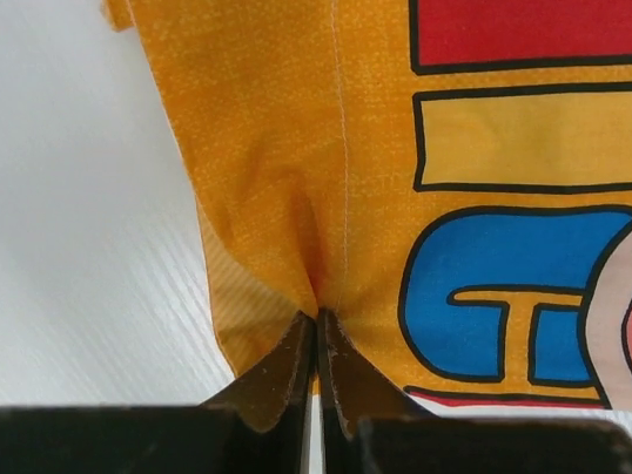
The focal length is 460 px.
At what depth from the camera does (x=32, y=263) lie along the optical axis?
0.16 m

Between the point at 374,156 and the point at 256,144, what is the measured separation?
1.28 inches

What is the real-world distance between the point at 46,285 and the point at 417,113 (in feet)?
0.44

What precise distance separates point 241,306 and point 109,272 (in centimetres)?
4.7

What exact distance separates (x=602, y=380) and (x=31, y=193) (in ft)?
0.62

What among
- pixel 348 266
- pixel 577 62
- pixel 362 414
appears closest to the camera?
pixel 362 414

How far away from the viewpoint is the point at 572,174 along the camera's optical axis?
0.396ft

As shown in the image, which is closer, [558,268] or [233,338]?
[558,268]

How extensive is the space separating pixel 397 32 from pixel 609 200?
2.83 inches

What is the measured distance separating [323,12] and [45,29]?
0.08 metres

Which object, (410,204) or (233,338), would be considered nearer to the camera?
(410,204)

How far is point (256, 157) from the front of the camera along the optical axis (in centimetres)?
13.0

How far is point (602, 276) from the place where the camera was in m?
0.13

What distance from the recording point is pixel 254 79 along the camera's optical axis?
12.3 cm

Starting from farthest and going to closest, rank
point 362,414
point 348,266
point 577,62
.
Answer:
point 348,266
point 577,62
point 362,414

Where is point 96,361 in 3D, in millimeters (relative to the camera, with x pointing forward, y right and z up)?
(167, -80, -46)

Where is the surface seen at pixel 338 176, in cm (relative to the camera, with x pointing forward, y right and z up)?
(12.9, 0.6, 1.7)

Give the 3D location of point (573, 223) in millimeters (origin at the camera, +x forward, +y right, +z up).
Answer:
(125, 71, 4)

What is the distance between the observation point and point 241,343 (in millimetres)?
150

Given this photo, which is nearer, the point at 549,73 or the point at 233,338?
the point at 549,73

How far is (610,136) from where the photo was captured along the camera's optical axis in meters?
0.12

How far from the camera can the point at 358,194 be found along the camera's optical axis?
12.9 centimetres

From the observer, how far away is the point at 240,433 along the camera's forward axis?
35 mm
